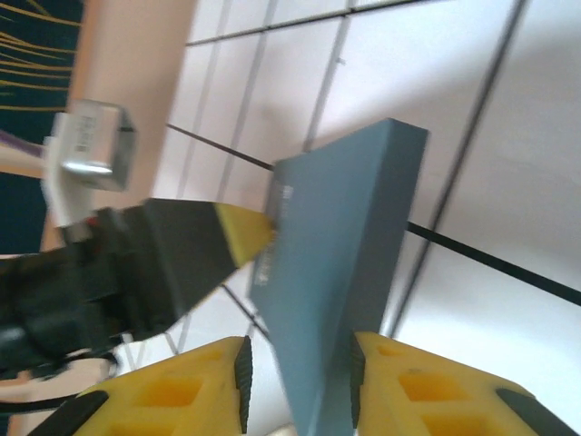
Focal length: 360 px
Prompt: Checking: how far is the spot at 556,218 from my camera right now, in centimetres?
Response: 11.3cm

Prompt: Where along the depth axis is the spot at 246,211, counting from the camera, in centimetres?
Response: 19.6cm

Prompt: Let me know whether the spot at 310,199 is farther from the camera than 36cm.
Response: No

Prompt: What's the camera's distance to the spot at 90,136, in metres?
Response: 0.184m

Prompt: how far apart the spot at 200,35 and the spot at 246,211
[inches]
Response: 12.1in

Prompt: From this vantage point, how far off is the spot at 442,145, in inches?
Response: 5.8in

